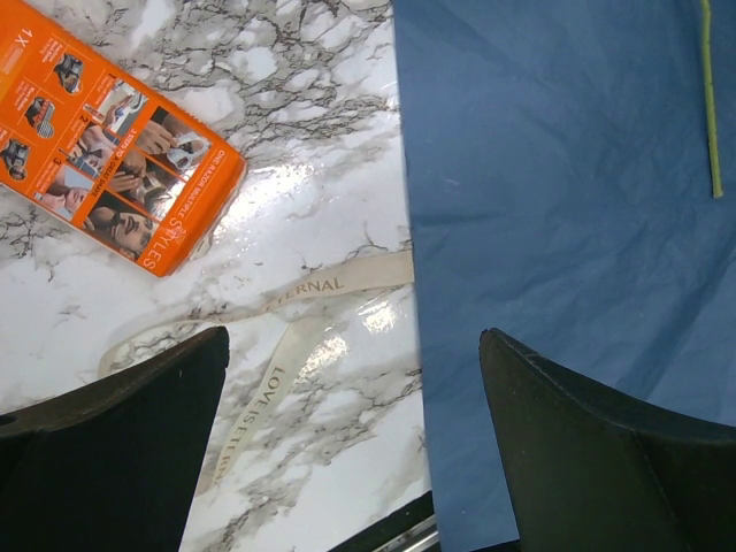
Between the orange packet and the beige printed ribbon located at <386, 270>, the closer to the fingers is the beige printed ribbon.
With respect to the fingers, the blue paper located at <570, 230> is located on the right.
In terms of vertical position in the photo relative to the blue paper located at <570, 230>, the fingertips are further down.
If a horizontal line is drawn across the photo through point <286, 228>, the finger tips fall below it.
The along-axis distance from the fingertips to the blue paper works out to 182 mm.
